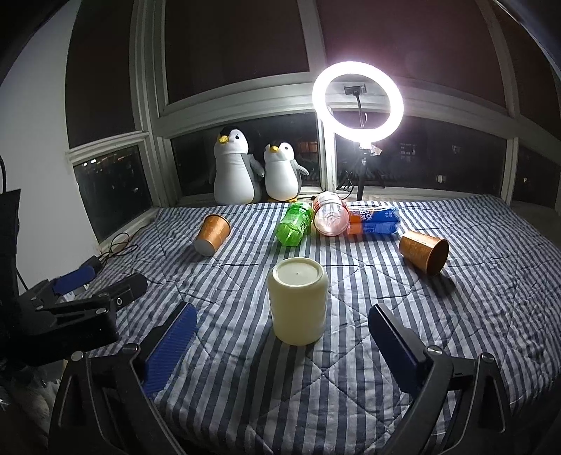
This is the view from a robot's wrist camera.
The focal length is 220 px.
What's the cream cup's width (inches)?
Approx. 2.7 in
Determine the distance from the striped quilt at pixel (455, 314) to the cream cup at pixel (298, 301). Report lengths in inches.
Approx. 10.4 in
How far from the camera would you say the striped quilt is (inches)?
Approx. 9.8 in
